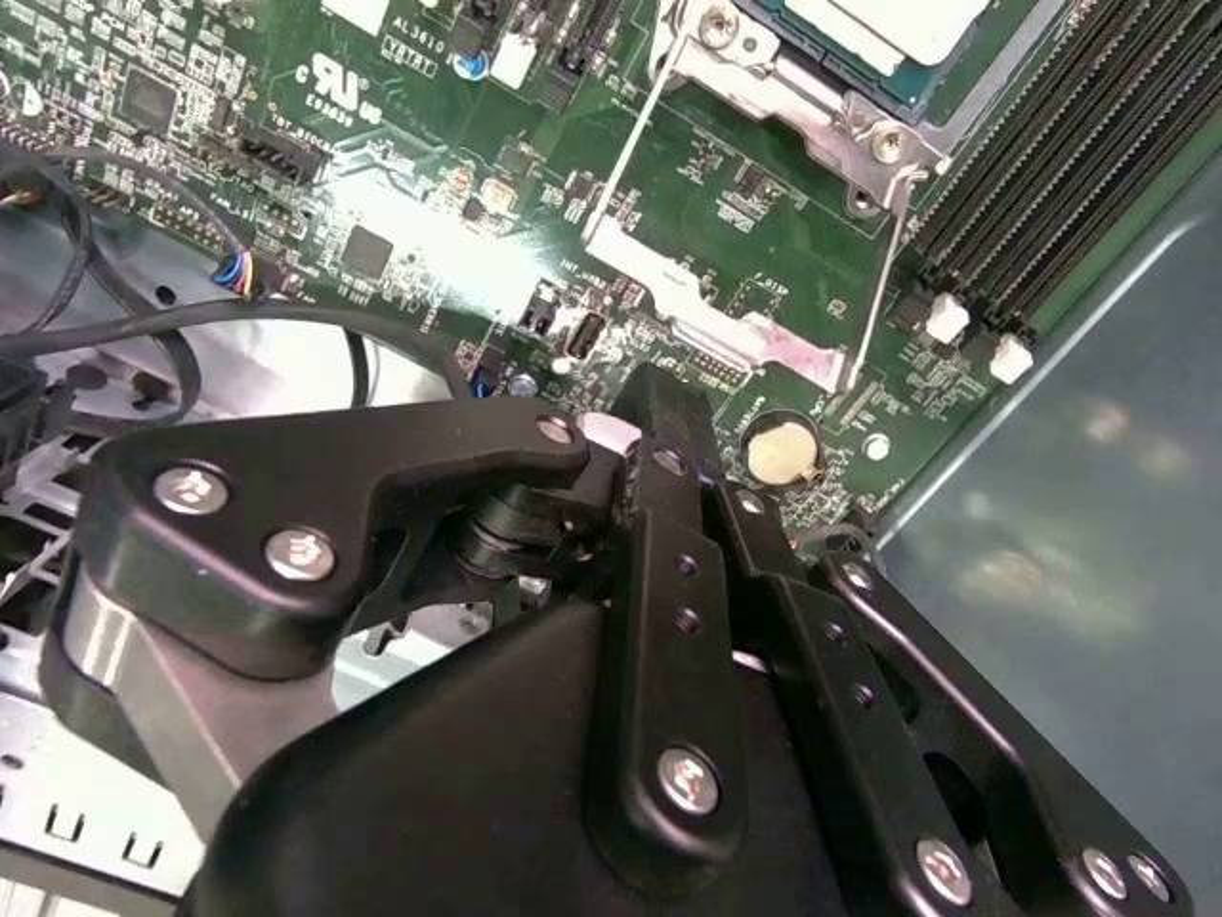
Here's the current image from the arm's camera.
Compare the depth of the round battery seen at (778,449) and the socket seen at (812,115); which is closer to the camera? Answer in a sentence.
Comparing the round battery seen at (778,449) and the socket seen at (812,115), the smaller distance from the camera belongs to the socket.

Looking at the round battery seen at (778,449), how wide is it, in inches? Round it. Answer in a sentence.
The breadth of the round battery seen at (778,449) is about 1 in.

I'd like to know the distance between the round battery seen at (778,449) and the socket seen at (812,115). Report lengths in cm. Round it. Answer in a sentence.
The direct distance between the round battery seen at (778,449) and the socket seen at (812,115) works out to 9 cm.

